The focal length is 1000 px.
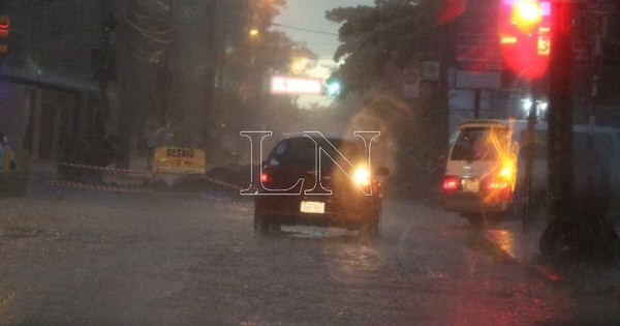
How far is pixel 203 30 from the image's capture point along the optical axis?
55.7 metres

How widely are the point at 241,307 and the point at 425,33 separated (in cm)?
2851

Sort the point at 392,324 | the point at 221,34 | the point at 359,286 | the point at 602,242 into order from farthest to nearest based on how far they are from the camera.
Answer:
the point at 221,34, the point at 602,242, the point at 359,286, the point at 392,324

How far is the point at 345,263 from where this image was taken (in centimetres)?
1385

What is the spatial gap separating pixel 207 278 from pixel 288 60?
6443 centimetres

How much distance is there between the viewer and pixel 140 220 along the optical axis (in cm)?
1925

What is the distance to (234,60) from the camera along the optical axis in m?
67.1

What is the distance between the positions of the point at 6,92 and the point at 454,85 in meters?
17.2

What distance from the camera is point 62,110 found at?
46031 millimetres

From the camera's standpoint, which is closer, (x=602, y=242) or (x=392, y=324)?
(x=392, y=324)

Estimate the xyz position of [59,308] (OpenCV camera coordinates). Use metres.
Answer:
(-2.38, 1.39, 9.55)

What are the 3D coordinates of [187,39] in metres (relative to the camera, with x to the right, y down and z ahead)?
(-6.67, -6.69, 54.62)

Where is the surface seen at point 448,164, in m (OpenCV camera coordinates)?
(2.97, 0.02, 21.45)

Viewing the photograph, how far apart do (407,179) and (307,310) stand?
26.7m

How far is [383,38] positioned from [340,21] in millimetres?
4097

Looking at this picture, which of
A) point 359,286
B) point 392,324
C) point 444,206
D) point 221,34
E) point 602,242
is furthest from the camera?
point 221,34

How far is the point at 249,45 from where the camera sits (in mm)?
66750

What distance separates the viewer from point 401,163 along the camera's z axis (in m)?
39.6

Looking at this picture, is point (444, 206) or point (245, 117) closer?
point (444, 206)

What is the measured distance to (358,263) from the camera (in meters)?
14.0

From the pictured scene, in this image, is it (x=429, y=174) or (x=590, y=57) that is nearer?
(x=590, y=57)

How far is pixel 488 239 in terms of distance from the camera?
59.3ft

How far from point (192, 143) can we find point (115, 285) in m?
42.3
